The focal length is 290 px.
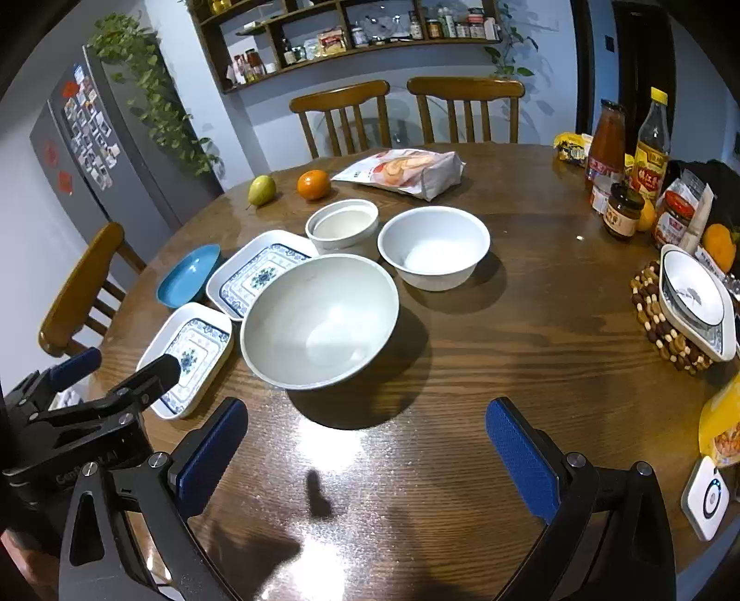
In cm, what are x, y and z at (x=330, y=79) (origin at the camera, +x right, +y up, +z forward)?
(-17.5, 112.5, 99.8)

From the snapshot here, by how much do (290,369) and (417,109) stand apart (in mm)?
1385

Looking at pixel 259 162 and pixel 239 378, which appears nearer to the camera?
pixel 239 378

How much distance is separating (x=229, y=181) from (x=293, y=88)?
611 mm

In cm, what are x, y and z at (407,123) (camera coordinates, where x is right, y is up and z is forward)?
(19.7, 95.4, 116.9)

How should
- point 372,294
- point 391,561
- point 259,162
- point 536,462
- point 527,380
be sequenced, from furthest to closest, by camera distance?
point 259,162
point 372,294
point 527,380
point 391,561
point 536,462

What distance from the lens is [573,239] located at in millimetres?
301

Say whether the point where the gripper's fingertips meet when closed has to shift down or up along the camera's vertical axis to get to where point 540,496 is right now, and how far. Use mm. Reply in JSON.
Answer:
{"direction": "down", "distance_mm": 18}

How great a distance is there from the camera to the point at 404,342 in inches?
10.34

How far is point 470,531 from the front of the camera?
0.494 ft

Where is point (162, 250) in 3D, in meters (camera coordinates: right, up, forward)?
(-0.501, 0.160, 0.551)

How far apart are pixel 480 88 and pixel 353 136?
616 millimetres

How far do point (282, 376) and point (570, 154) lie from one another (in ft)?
2.17

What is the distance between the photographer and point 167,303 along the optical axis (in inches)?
14.68

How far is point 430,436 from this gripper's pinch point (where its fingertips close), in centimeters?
10.6

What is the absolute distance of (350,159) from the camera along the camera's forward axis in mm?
584

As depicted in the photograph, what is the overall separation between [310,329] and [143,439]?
0.21 metres

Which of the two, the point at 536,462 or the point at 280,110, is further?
the point at 280,110

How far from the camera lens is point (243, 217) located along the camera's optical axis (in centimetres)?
51.7

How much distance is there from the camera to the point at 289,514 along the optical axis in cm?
18.1

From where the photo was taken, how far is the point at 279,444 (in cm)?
22.2

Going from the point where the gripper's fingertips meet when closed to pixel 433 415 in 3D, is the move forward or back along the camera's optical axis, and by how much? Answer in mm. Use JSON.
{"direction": "forward", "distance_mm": 85}

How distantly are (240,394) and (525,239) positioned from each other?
1.252ft

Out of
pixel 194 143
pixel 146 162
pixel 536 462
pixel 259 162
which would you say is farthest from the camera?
pixel 259 162

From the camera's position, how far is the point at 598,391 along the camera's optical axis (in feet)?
0.61

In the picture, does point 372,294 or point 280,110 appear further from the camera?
point 280,110

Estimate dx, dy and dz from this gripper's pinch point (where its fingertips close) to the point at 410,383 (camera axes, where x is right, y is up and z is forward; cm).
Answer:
(3.6, -2.1, 10.7)
